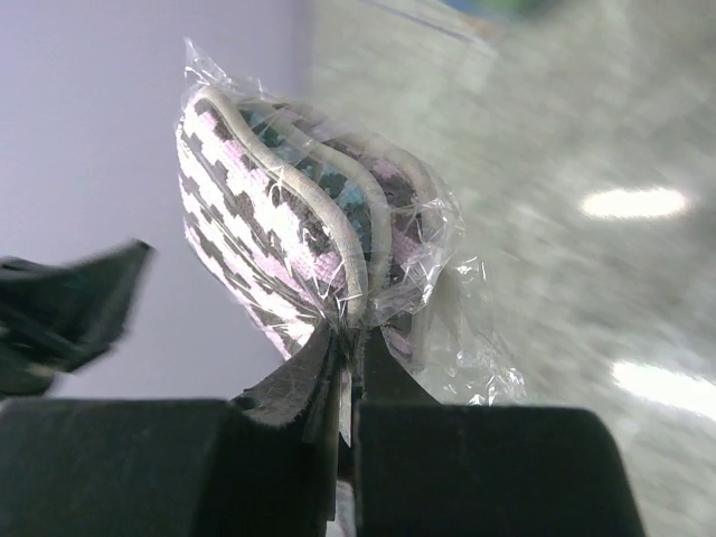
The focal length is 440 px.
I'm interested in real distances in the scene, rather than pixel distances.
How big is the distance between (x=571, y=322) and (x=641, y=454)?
3.59 inches

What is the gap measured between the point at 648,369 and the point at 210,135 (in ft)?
0.902

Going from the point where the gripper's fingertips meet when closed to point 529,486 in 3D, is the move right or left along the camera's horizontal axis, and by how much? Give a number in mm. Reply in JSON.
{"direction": "right", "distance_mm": 16}

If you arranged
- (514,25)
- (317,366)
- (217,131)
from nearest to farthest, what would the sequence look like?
(317,366) < (217,131) < (514,25)

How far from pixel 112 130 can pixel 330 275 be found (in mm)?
734

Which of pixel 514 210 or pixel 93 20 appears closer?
pixel 514 210

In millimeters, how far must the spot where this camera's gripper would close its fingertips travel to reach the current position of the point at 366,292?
20

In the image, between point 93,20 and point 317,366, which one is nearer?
point 317,366

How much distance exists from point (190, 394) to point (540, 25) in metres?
0.769

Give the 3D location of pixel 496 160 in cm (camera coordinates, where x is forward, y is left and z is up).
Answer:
(37.5, -11.0, 9.0)

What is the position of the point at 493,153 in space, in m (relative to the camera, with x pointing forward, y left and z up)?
(0.377, -0.109, 0.097)

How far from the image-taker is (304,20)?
77.6 cm

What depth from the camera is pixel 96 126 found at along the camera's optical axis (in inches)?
27.41

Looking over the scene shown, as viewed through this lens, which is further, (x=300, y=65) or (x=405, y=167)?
(x=300, y=65)

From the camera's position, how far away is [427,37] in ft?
1.501

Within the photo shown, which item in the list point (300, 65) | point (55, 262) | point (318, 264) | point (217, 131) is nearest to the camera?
point (318, 264)

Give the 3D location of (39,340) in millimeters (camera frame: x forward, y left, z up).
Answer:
(294, 221, -50)

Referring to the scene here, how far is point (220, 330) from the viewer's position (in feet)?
2.662

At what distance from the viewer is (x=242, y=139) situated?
0.157 metres

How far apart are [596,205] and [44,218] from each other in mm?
755

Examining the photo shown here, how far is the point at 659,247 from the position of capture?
0.852 feet

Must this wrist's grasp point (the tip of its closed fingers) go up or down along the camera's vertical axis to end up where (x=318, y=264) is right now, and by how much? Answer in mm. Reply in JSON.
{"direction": "up", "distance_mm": 19}

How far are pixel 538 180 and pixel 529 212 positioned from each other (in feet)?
0.081

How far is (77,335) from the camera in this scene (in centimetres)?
30.2

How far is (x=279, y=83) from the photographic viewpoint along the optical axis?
2.722 ft

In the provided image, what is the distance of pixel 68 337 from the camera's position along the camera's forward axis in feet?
0.988

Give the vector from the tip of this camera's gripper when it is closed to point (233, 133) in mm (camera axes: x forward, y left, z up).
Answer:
(10, 43, 67)
